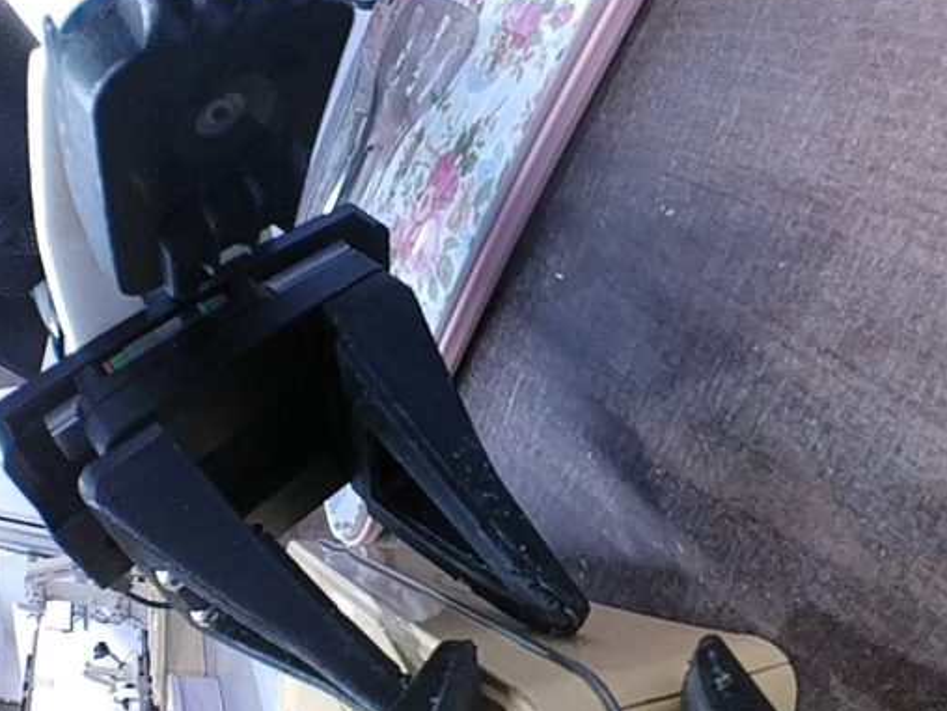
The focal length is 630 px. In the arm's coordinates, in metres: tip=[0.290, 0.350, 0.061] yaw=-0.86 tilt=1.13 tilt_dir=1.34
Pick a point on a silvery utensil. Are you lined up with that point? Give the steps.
Silvery utensil: pixel (409, 62)
Spot straight below the gripper: (580, 667)
Offset right in the picture ~ -0.138 m
Offset up in the picture ~ 0.258 m
Picture right, in the arm's axes = (cos(yaw), sin(yaw)) = (cos(-0.86), sin(-0.86)) = (0.652, -0.758)
Picture up, in the arm's axes = (-sin(yaw), cos(yaw)) = (0.758, 0.652)
Move = offset right * picture right + offset up * picture up = -0.138 * (0.652, -0.758) + 0.258 * (0.758, 0.652) = (0.106, 0.273) m
Target = tip + move = (0.290, 0.350) + (0.106, 0.273) = (0.396, 0.623) m
Length of the move = sqrt(0.106**2 + 0.273**2) = 0.293 m
Lined up (within 0.02 m)? 0.293 >= 0.02, so no
